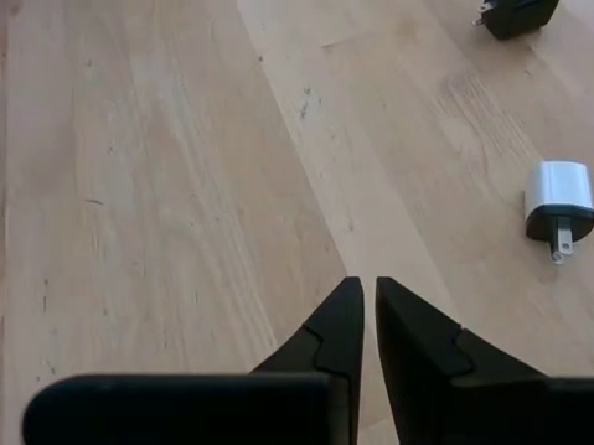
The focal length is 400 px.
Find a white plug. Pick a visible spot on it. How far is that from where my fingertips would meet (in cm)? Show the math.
Where the fingertips would meet: pixel (367, 293), depth: about 10.9 cm
White plug: pixel (561, 196), depth: about 20.2 cm
Ahead = object depth - fingertip depth = 20.2 - 10.9 = 9.3 cm
Right of the fingertips: about 10.7 cm
Down from the fingertips: about -3.3 cm
Distance = sqrt(ahead^2 + right^2 + down^2) = sqrt(9.3^2 + 10.7^2 + (-3.3)^2) = 14.6 cm
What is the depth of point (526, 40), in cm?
29.3
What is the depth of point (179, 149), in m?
0.266
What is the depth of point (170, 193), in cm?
25.1
